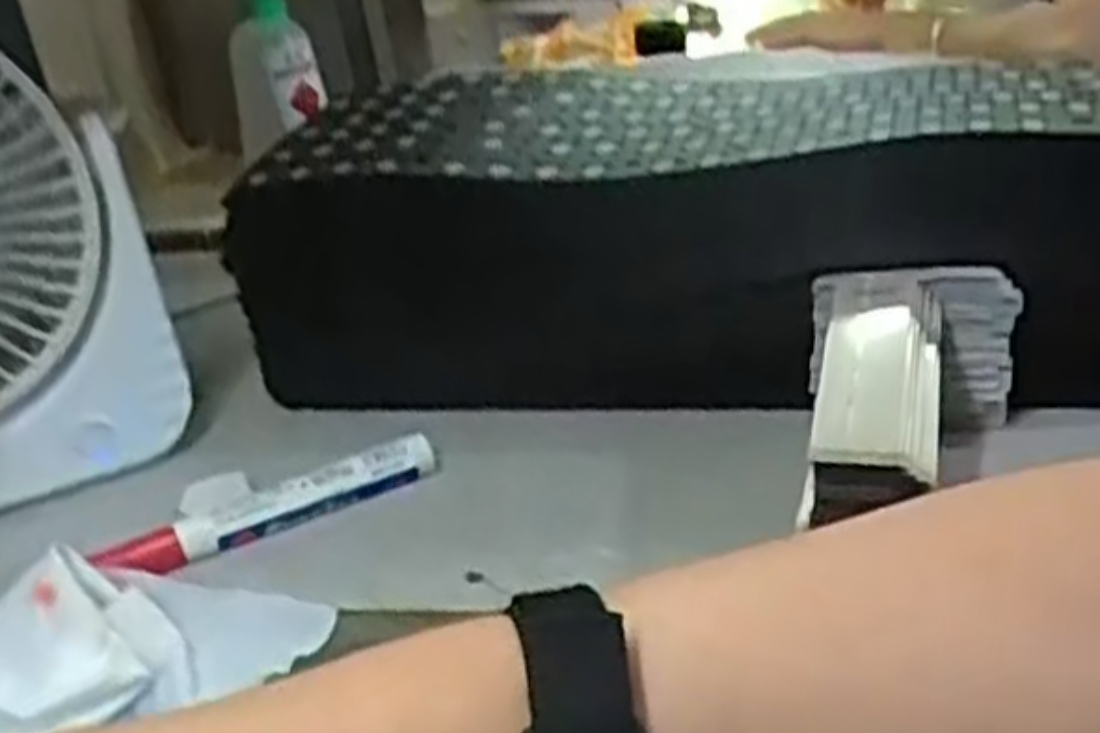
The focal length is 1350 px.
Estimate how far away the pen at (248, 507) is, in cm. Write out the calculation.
Edges: (99, 567), (430, 445)
Actual span across the view ~ 13.3 cm
Span in pixels = sqrt((430 - 99)**2 + (567 - 445)**2) = 353 px
Distance from the camera = focal length * actual span / span in pixels = 1350 * 13.3 / 353 = 50.9 cm
